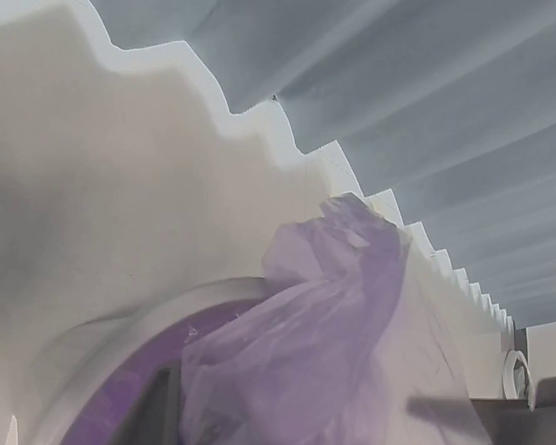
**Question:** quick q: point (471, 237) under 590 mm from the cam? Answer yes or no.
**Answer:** No

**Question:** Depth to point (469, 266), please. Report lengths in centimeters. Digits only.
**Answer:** 101.1

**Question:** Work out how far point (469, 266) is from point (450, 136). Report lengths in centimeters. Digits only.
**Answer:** 61.5

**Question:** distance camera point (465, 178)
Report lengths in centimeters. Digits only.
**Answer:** 69.2

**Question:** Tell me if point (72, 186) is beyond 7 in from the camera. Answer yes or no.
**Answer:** Yes

